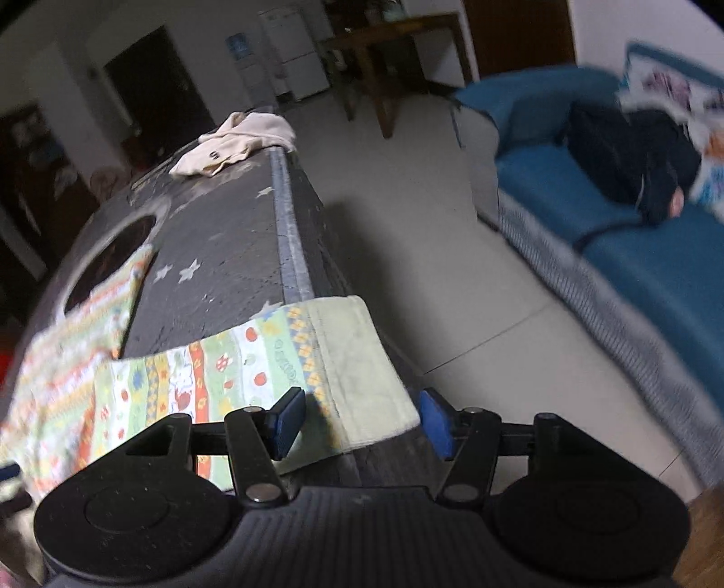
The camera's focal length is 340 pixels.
What's the distance to the spot at x=171, y=72 from the camera position, in metres? Round it. Format: JSON
=> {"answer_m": 3.14}
Please verify whether the lens is less than 0.083 m from the spot at x=348, y=386. Format: JSON
=> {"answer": false}
Give the depth of the spot at x=602, y=392 relative to the camera. Give it in metres. Round it. Format: JSON
=> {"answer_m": 0.67}
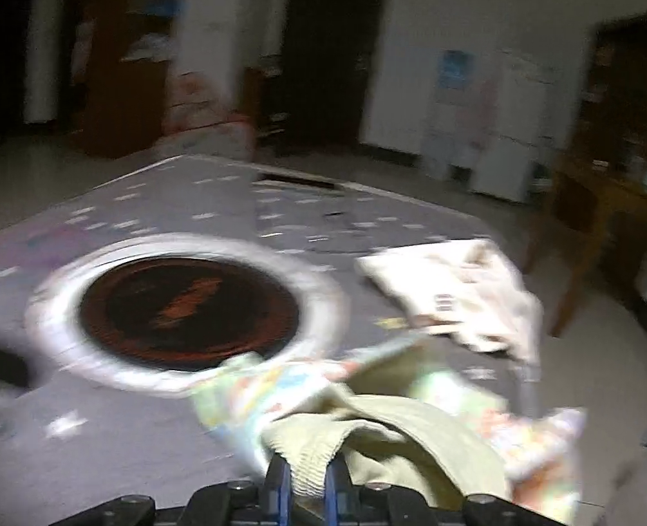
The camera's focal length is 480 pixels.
What's the distance to the spot at x=499, y=6 from the camera position, in metres? Round it. Format: JSON
=> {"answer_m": 4.00}
Please verify whether the lens is less than 1 m from the spot at x=634, y=259. Format: JSON
=> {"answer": false}
Give the depth of the spot at x=544, y=328 relative to the camera. Give it in metres. Round it. Format: JSON
=> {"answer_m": 2.08}
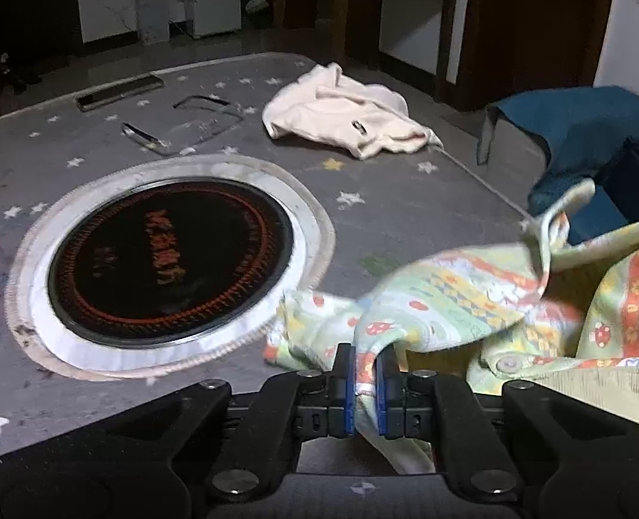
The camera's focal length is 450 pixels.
What's the distance to the spot at x=9, y=61 from the camera position, in metres? Round it. Format: JSON
=> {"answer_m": 3.34}
Please verify whether the lens is less than 8 m from the spot at x=74, y=3. Format: JSON
=> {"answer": true}
Give the depth of the spot at x=175, y=278 relative to the camera. Give it in metres. Round it. Format: JSON
=> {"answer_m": 0.35}
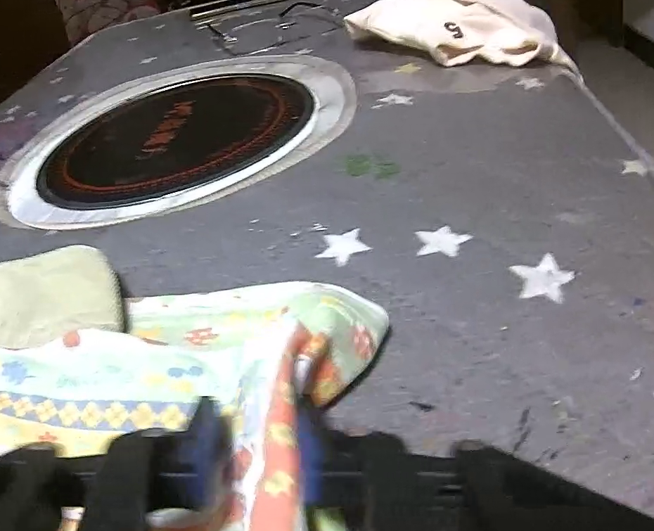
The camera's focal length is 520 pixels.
What's the distance to the spot at x=205, y=263 from the camera position, in metres? Round it. Format: JSON
=> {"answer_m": 0.25}
Please verify whether the lens is less than 0.85 m from the spot at x=242, y=126. Format: JSON
=> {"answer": true}
Give the depth of the spot at x=555, y=231 relative to the camera. Give it in metres. Round it. Format: JSON
=> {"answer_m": 0.24}
